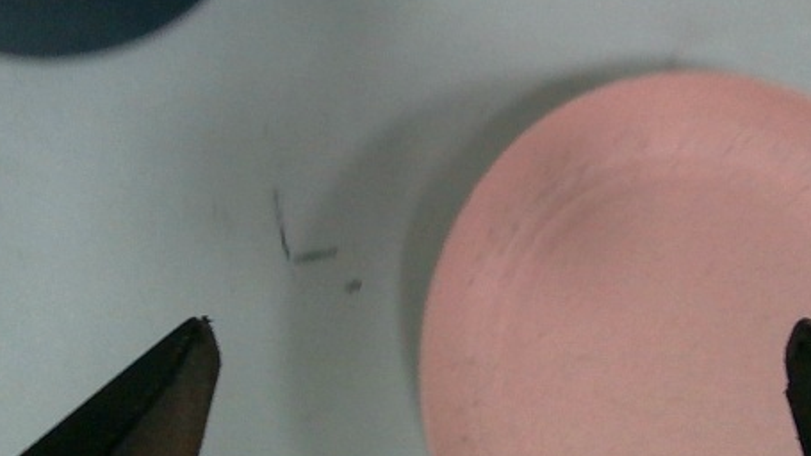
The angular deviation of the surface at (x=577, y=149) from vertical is 46°.
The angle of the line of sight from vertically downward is 14°.
